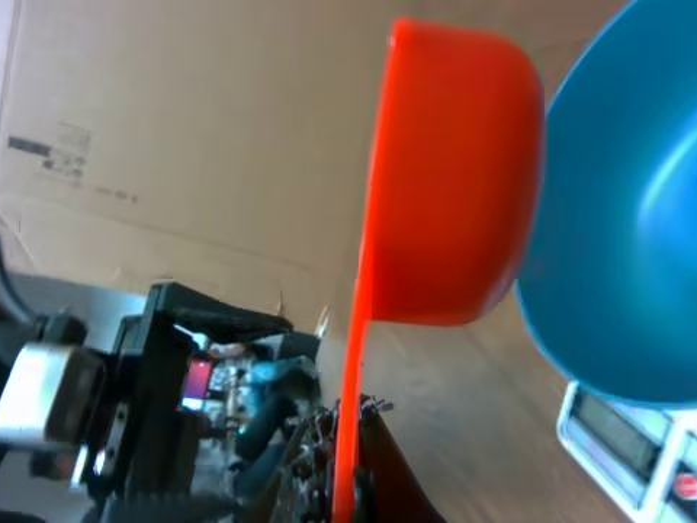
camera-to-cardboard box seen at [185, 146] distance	88.7 centimetres
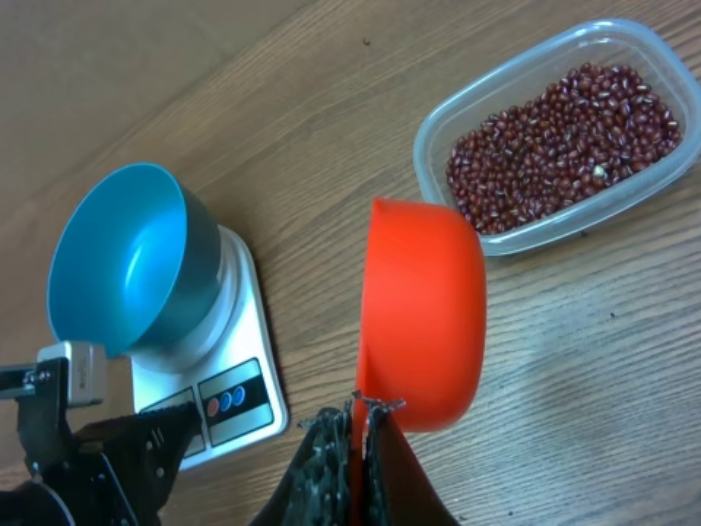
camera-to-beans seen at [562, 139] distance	30.1 centimetres
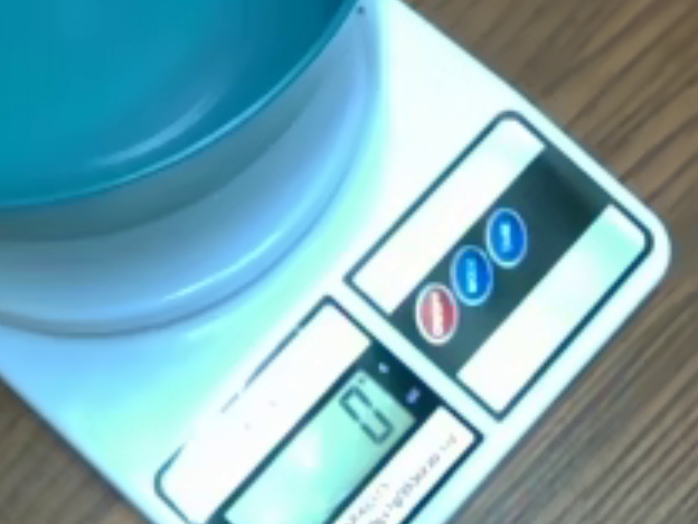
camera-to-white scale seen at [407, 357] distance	28.4 centimetres
